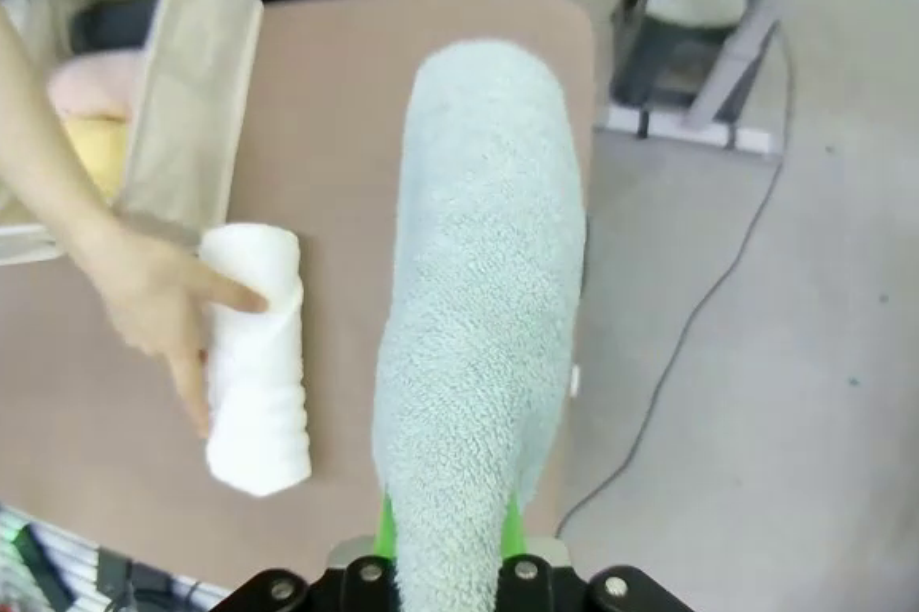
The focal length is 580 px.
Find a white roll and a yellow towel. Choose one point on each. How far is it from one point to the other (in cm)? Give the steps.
White roll: at (258, 441), depth: about 43.0 cm
Yellow towel: at (99, 139), depth: about 46.4 cm
Difference across the image: about 33.2 cm
Depth difference = 46.4 - 43.0 = 3.4 cm
Straight-line distance = sqrt(difference across the image^2 + depth difference^2) = sqrt(33.2^2 + 3.4^2) = 33.4 cm
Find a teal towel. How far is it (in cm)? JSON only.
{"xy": [474, 361], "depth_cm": 13.1}
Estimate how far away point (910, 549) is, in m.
1.145
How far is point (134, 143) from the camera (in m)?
0.373
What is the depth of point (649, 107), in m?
1.275
